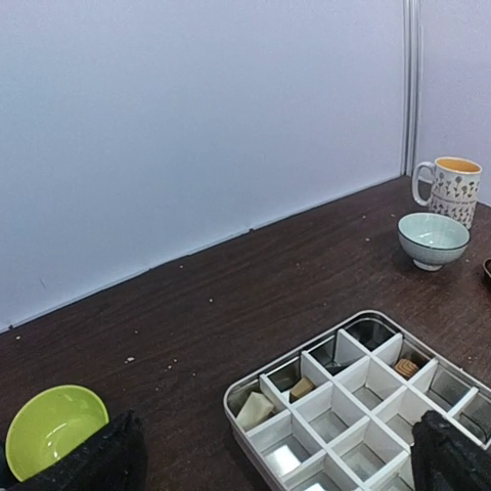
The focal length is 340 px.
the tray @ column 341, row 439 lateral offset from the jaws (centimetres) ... right 4.7
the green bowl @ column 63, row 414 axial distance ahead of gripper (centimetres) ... 12.2
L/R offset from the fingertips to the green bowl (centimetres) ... left 21.8
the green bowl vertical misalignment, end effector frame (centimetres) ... down 17.5
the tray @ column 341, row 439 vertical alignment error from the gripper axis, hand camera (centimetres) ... down 13.5
